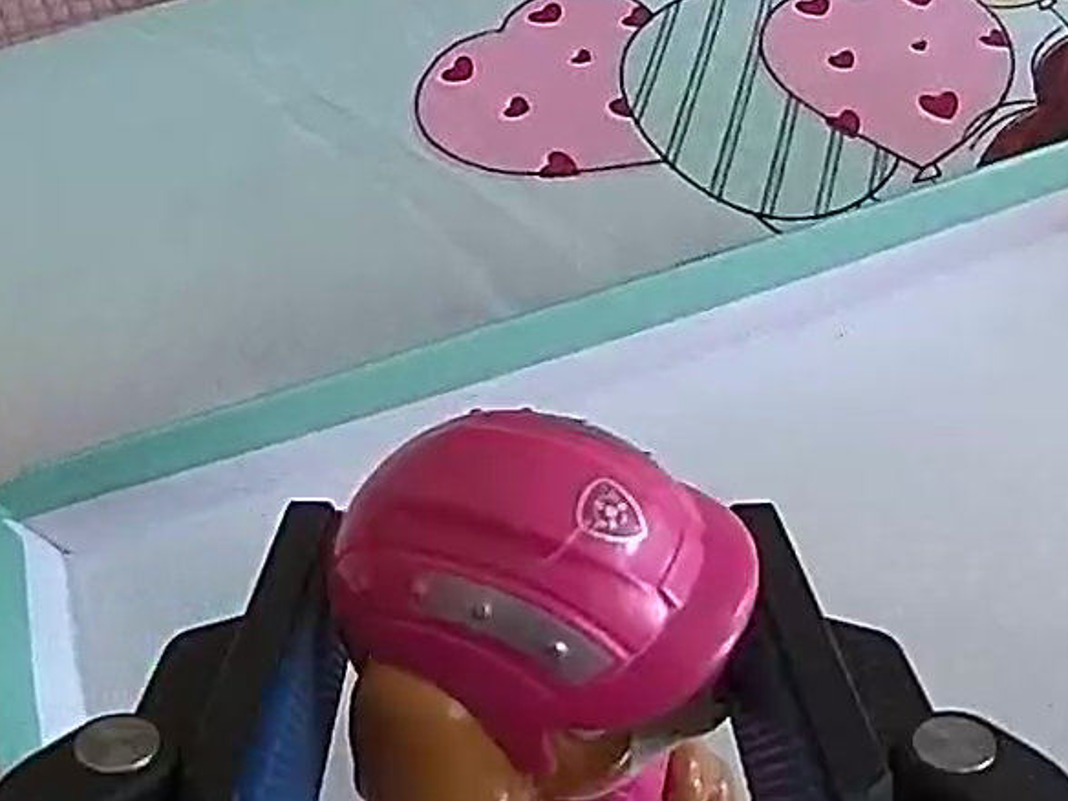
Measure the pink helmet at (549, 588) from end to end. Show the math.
Real size ≈ 3.5 cm
Edges: (375, 469), (701, 692)
Apparent size = √((701 - 375)² + (692 - 469)²) = 395 px
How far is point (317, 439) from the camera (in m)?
0.195
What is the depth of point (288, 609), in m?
0.094
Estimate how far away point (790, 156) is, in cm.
24.5
